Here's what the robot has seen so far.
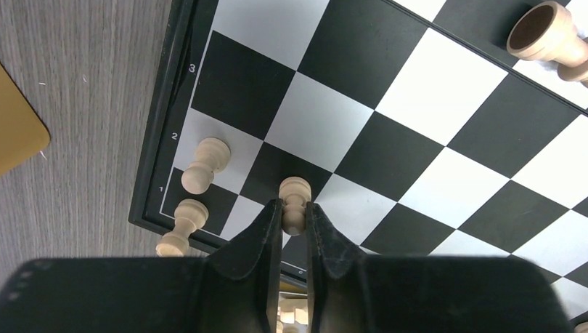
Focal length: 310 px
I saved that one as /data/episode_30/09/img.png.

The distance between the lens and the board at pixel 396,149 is 13.8 centimetres.
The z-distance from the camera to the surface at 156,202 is 17.2 centimetres.
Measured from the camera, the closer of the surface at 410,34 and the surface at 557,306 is the surface at 557,306.
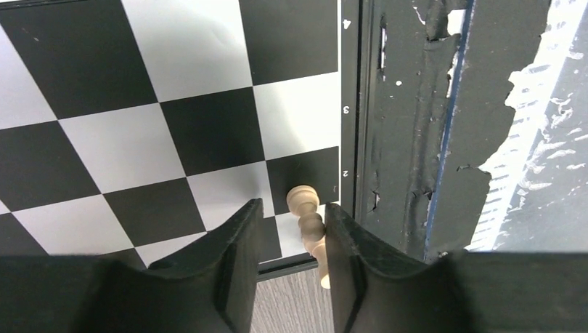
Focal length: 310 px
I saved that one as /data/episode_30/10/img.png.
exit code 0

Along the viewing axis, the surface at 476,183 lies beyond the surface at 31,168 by 9.0 centimetres.
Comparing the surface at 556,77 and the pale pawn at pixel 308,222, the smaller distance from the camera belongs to the pale pawn at pixel 308,222.
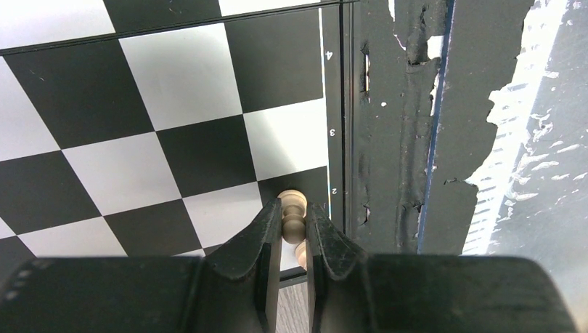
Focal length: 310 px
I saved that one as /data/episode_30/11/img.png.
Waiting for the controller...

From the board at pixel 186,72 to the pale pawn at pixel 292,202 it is 7.5 centimetres.
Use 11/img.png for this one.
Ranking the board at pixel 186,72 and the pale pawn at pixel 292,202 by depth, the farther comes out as the pale pawn.
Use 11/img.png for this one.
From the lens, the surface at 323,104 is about 13.7 centimetres away.
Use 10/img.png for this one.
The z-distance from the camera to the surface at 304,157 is 14.7 centimetres.
